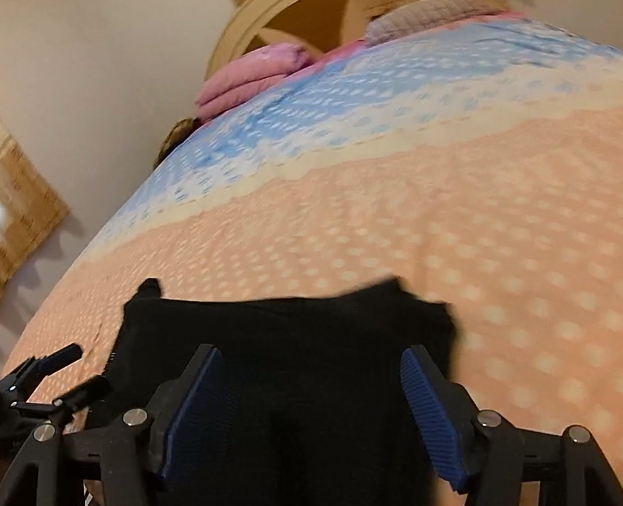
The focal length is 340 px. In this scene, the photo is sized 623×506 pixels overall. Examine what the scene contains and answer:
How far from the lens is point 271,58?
4.356ft

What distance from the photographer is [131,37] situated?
1668 mm

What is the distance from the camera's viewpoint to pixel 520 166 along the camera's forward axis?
227mm

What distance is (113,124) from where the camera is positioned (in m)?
1.85

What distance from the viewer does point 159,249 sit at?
1.652 feet

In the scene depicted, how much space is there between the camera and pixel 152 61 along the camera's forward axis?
5.865ft

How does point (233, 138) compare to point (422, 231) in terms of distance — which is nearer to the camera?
point (422, 231)

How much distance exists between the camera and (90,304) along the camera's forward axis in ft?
1.64

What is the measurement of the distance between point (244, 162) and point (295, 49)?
3.615 feet

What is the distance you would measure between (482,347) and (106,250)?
813 millimetres

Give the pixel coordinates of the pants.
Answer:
(307,403)

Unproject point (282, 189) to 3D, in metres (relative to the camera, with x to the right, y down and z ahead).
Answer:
(-0.037, -0.080, 0.416)

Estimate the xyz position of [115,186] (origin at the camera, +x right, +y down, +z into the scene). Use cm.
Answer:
(-124.4, -43.2, 184.2)

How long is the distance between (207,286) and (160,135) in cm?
229.9

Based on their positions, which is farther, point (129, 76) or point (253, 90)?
point (129, 76)

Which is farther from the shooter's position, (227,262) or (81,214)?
(81,214)

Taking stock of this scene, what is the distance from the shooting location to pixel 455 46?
2.224 ft

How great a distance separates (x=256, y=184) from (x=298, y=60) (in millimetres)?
1178
